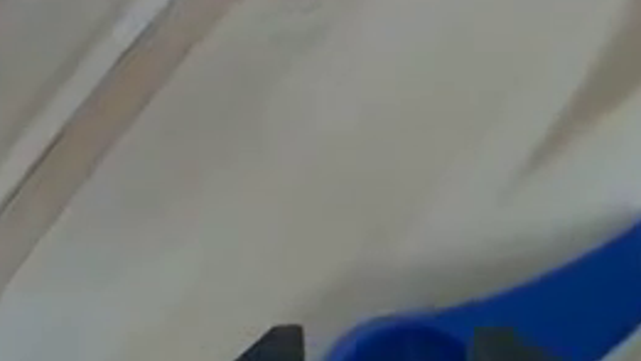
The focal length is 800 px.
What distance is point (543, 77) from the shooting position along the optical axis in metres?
0.23

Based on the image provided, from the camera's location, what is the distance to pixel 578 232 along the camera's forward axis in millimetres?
242

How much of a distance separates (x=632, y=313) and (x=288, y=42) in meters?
0.13

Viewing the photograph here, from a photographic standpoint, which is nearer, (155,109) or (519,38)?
(155,109)

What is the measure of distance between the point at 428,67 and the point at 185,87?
0.07 m

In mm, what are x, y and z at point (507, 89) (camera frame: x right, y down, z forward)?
(53, -26, 227)

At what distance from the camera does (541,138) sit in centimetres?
23.3

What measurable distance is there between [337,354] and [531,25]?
0.11 m

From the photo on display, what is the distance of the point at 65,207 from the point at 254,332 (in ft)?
0.20

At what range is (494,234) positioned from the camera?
235 millimetres

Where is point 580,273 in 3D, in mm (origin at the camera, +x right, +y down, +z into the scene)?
(76, 27, 230)

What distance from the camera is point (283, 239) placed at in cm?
21.8

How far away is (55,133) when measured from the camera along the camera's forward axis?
0.20 metres

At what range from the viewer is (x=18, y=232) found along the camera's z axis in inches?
7.88

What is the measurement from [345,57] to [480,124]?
0.04 meters

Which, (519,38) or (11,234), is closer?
(11,234)

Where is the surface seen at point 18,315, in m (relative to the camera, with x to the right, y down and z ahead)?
(-0.078, 0.035, 0.204)

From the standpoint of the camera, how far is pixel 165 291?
0.21 meters

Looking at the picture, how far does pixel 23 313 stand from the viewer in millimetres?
204

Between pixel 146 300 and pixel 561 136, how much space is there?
0.419ft
